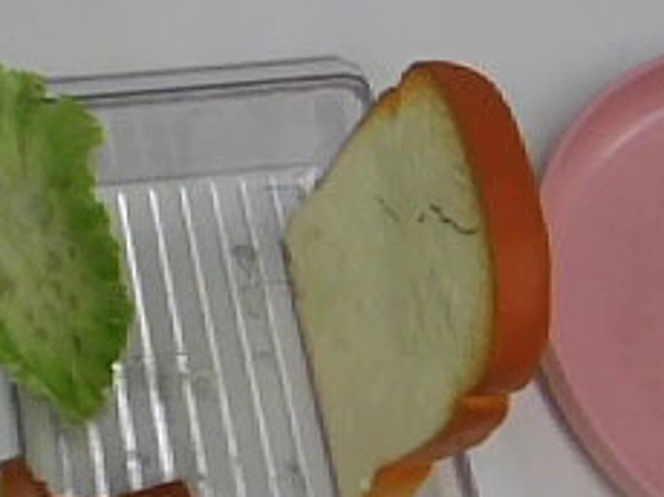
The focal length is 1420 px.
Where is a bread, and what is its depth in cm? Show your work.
Pixel: (422, 261)
Endpoints: (385, 94), (458, 448)
Apparent size = √((458 - 385)² + (448 - 94)²) = 361 px
True size ≈ 10.4 cm
Depth = focal length · true size / apparent size = 1420 · 10.4 / 361 = 40.9 cm
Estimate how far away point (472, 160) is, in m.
0.366
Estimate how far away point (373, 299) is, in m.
0.429
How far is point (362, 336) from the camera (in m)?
0.437
